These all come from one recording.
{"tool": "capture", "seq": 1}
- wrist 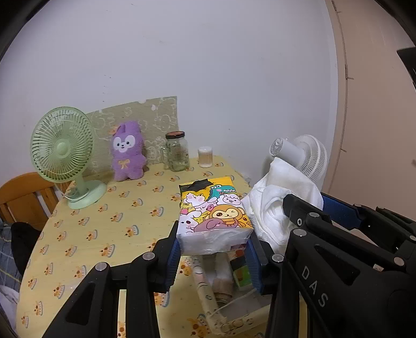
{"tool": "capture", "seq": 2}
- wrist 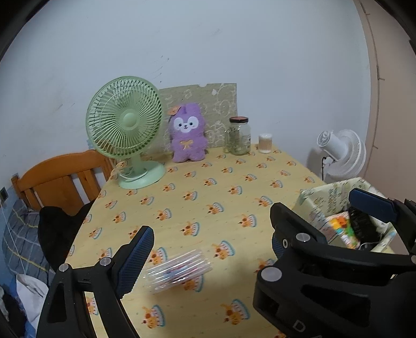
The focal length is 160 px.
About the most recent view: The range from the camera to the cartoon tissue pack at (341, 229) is 183mm.
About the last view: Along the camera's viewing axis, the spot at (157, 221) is 338mm out.
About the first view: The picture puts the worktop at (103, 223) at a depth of 353mm.
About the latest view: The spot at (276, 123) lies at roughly 712mm from the camera.
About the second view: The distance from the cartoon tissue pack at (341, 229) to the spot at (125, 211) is 461mm.
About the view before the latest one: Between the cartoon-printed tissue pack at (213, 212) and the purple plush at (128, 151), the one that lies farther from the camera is the purple plush.
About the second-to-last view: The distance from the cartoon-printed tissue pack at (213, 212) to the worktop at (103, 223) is 389mm.
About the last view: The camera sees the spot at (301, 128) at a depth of 739mm.
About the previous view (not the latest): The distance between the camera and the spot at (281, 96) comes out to 739mm.
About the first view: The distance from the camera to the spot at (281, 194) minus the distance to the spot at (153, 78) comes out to -434mm.
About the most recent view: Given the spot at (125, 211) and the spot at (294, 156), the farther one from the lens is the spot at (294, 156).
